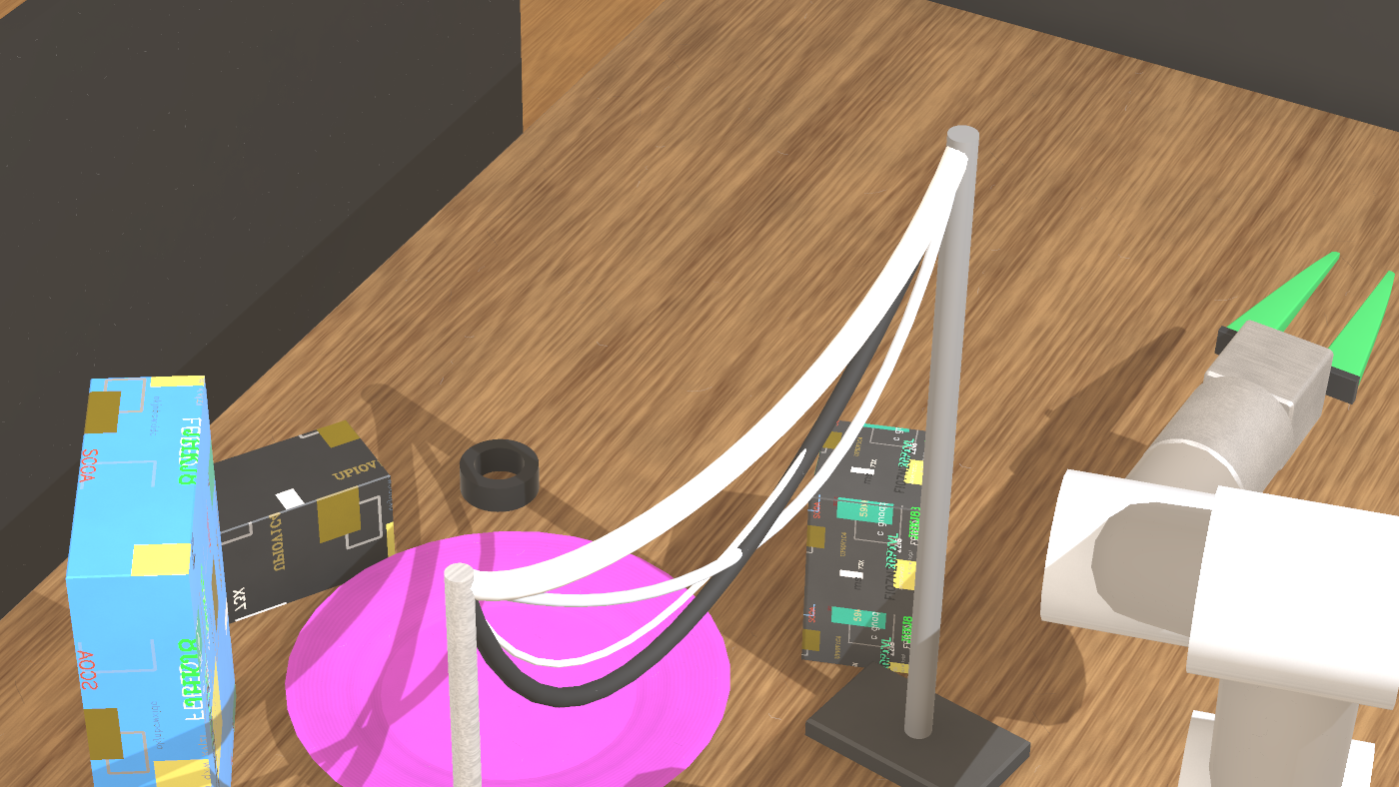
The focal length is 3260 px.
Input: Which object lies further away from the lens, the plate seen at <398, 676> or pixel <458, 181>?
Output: pixel <458, 181>
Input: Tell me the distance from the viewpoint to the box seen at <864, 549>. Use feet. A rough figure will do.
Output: 6 ft
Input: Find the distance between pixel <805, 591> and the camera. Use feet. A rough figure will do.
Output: 6 ft
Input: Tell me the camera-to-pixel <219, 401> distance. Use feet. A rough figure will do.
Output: 8 ft
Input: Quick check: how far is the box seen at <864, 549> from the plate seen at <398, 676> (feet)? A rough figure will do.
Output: 1 ft
